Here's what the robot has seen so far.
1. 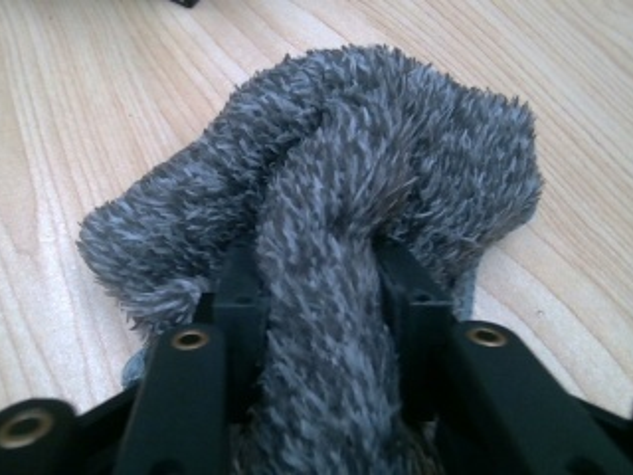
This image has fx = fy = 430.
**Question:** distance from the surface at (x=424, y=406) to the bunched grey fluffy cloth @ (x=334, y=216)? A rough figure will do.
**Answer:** About 4 cm

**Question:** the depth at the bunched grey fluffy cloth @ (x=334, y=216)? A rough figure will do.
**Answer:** About 8 cm

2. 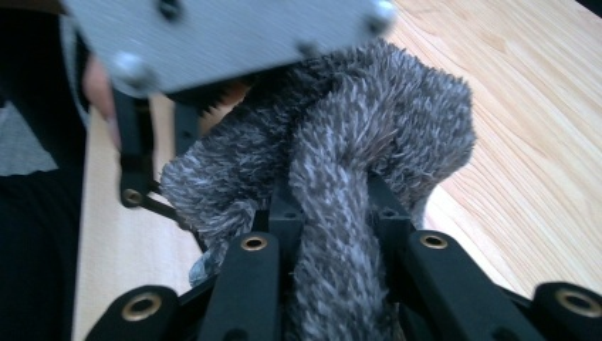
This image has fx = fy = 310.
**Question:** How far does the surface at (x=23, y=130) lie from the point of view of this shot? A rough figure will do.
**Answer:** About 104 cm

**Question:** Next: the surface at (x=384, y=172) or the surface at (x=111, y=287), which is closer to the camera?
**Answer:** The surface at (x=384, y=172)

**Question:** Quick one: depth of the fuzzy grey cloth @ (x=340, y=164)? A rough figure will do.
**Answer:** About 8 cm

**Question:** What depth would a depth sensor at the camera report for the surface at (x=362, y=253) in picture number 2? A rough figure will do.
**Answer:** About 7 cm

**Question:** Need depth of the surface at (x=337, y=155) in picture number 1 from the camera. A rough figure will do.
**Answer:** About 8 cm

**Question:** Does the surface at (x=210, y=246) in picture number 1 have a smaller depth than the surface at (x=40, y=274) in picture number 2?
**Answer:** Yes

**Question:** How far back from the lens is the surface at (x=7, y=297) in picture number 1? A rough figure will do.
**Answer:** About 11 cm

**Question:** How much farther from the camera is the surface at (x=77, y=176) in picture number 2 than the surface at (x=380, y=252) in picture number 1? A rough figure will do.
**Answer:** 21 cm

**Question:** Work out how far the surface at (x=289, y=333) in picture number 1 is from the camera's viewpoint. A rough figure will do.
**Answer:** About 7 cm

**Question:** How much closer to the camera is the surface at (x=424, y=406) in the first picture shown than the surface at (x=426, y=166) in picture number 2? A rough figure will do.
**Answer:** 2 cm

